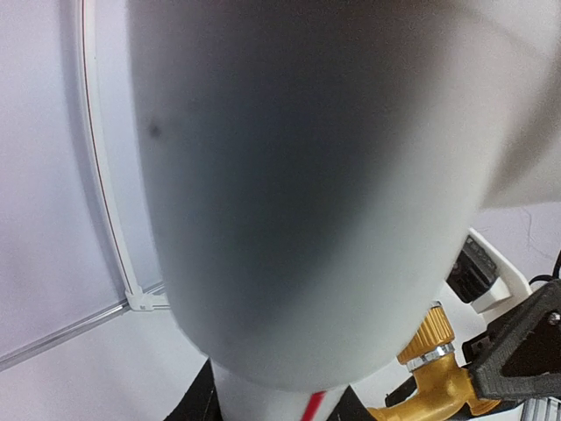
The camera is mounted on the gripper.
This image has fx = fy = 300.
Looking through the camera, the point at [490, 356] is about 110 mm away.
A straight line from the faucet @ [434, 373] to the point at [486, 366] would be 30 mm long.
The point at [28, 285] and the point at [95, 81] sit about 358 mm from each other.
